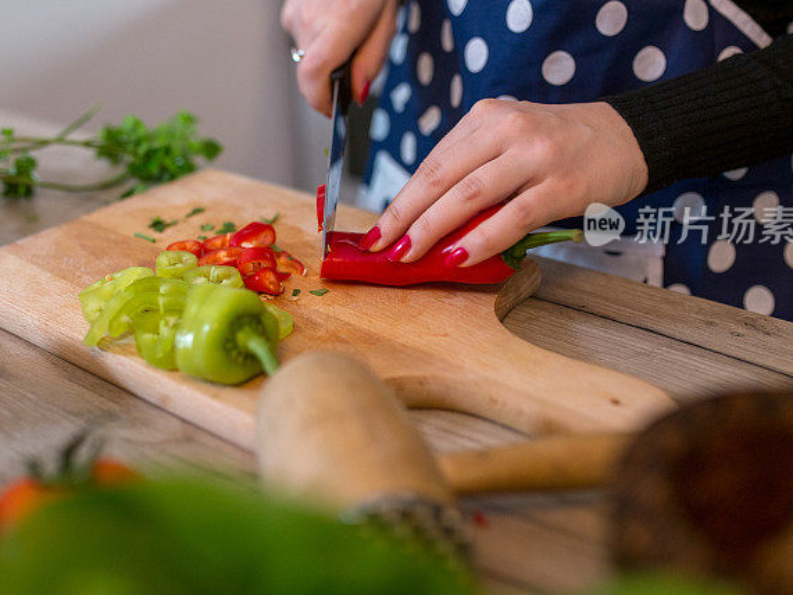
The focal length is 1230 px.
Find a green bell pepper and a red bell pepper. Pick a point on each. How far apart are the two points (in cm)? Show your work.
Green bell pepper: pixel (225, 335), depth ≈ 61.1 cm
Red bell pepper: pixel (429, 262), depth ≈ 70.5 cm
Offset across the image ≈ 11.3 cm
Depth offset = 70.5 - 61.1 = 9.4 cm
Straight-line distance = √(offset across the image² + depth offset²) = √(11.3² + 9.4²) = 14.7 cm
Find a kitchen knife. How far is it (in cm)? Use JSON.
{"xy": [336, 149], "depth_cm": 77.5}
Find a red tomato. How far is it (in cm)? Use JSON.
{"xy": [45, 492], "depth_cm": 45.1}
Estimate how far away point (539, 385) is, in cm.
61.3
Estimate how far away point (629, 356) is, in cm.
66.4
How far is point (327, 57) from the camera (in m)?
0.832
